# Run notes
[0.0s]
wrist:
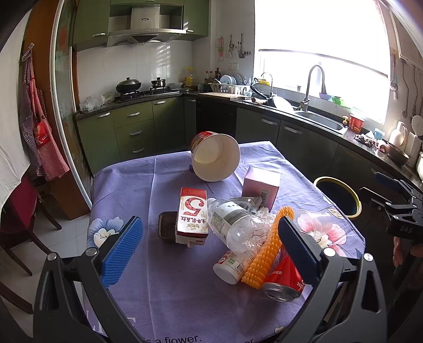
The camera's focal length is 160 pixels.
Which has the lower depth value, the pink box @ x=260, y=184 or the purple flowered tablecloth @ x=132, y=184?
The pink box.
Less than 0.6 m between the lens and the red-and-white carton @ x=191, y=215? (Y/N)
Y.
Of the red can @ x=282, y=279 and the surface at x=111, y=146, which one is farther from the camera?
The surface at x=111, y=146.
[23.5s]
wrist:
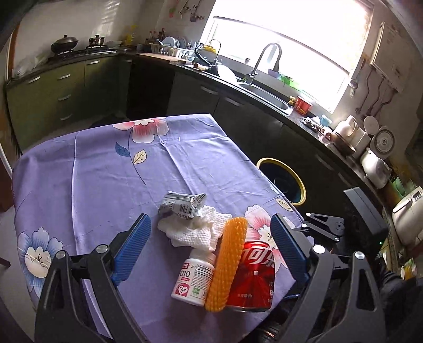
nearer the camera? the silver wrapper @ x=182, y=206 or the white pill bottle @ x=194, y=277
The white pill bottle.
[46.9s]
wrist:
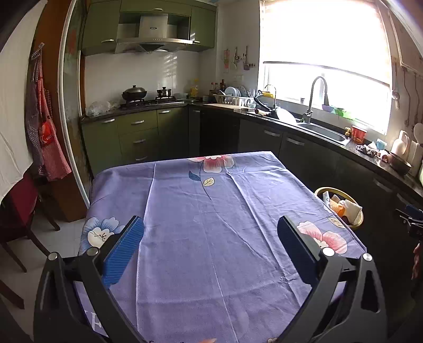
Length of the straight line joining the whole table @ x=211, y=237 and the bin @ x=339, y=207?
0.456 m.
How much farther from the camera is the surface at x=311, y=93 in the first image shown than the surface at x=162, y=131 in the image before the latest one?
0.708 m.
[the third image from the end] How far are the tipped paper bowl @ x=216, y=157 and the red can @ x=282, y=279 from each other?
0.354 m.
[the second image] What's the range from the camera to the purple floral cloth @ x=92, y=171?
0.281 m.
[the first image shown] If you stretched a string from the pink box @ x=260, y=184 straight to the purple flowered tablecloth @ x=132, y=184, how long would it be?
0.340 m.
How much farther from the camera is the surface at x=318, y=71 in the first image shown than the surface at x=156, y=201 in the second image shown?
0.724 m.
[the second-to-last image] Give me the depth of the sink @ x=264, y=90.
1.137 m.
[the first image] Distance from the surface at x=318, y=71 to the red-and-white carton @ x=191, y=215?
1.600 m.
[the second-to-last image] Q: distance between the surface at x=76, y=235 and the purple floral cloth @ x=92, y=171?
0.145 m.
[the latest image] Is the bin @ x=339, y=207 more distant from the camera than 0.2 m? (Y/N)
Y.
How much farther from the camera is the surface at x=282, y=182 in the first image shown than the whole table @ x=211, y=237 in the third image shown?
0.151 m.
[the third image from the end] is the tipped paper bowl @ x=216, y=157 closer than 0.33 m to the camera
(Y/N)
N.
